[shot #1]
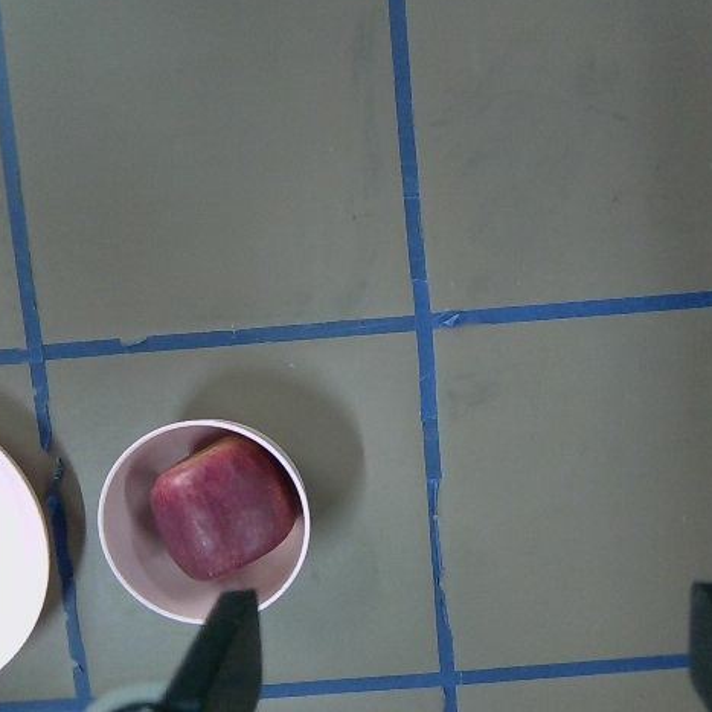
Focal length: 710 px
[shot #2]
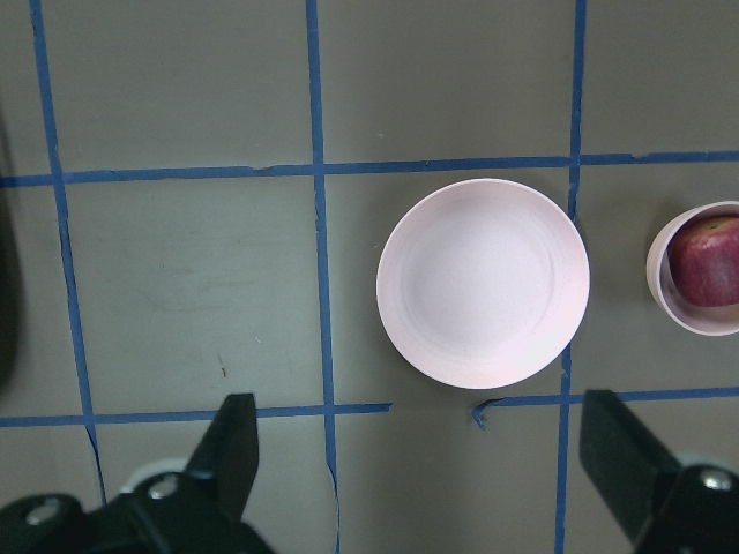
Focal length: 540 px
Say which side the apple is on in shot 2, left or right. right
